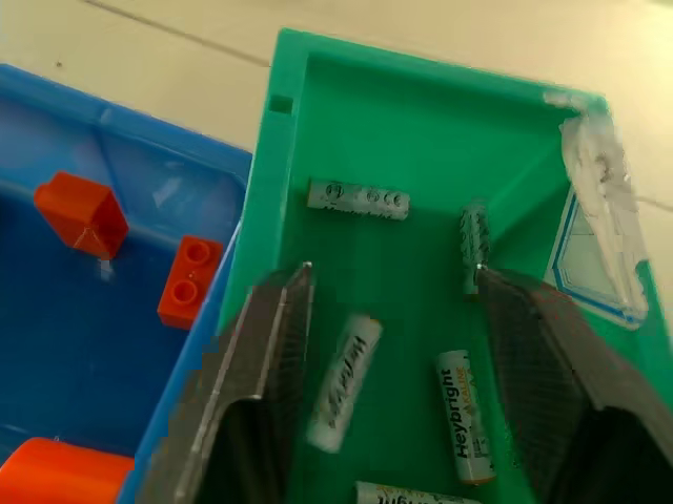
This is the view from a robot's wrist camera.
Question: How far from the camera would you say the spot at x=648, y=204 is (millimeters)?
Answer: 238 millimeters

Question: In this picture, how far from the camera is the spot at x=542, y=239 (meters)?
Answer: 0.152 meters

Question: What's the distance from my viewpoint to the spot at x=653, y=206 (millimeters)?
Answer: 238 millimeters

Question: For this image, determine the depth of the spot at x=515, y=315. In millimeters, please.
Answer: 76 millimeters

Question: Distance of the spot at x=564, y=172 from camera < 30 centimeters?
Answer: Yes

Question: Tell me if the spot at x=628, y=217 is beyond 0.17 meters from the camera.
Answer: No

